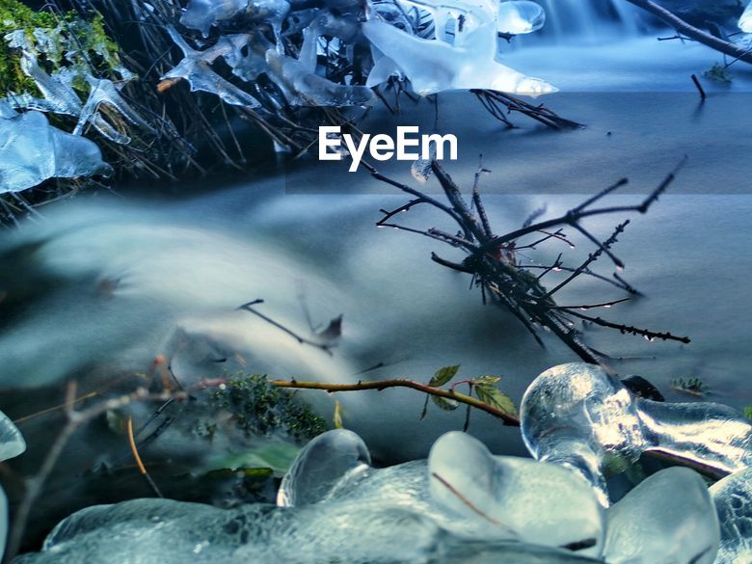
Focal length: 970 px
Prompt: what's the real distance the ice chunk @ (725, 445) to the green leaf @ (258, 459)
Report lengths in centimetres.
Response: The distance is about 24.9 cm.

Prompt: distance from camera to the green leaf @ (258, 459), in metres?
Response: 0.510 m.

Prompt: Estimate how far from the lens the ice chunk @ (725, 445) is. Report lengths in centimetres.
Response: The ice chunk @ (725, 445) sits about 52.0 cm away.

